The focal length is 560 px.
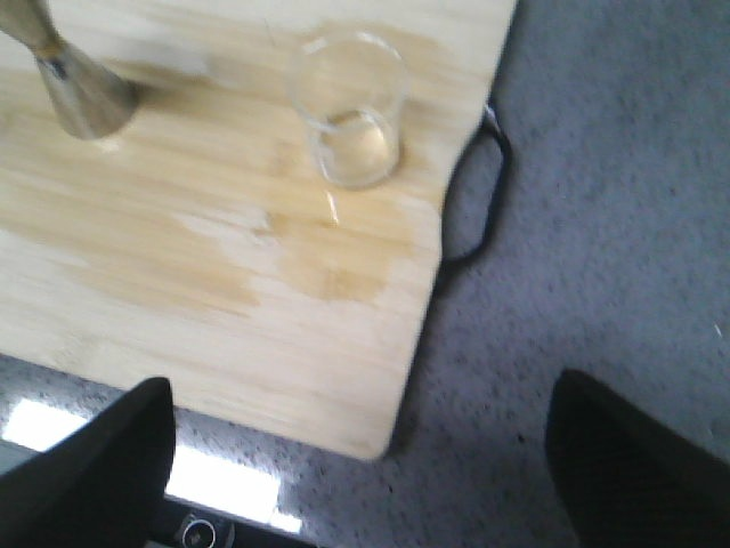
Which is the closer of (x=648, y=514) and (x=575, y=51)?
(x=648, y=514)

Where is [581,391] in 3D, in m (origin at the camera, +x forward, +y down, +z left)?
(0.105, 0.024, -0.039)

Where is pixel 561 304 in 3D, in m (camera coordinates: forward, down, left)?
(0.269, 0.020, -0.092)

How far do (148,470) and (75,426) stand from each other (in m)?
0.183

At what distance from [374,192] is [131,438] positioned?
0.194 metres

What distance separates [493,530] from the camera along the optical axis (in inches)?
9.33

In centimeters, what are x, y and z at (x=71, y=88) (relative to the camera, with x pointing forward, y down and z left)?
(26.1, -8.0, 13.8)

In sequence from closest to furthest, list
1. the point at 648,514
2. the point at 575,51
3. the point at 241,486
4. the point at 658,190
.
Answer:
the point at 648,514
the point at 241,486
the point at 658,190
the point at 575,51

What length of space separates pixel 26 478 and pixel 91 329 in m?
0.193

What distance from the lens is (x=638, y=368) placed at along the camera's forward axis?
25.8cm

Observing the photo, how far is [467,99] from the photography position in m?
0.288

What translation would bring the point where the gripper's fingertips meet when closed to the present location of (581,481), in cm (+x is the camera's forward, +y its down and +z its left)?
(-1.4, 0.8, -3.8)

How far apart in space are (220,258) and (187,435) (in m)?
0.081

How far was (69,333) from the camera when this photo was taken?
25.3cm

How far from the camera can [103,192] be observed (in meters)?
0.276

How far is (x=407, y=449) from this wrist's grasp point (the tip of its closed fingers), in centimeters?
14.2

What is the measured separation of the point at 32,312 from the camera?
10.11 inches

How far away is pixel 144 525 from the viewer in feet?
0.328

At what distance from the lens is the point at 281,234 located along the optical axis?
266 mm

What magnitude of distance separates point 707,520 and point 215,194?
245 millimetres

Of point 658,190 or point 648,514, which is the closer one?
point 648,514

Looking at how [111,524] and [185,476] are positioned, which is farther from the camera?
[185,476]

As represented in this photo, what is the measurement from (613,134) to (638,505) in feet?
0.832

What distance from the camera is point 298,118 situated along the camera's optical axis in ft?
0.946

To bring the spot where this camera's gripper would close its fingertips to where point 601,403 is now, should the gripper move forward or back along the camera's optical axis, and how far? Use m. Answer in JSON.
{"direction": "back", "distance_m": 0.018}

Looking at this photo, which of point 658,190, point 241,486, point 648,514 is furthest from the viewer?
point 658,190

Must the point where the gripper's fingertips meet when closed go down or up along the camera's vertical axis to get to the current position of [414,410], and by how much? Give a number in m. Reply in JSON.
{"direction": "down", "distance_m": 0.035}
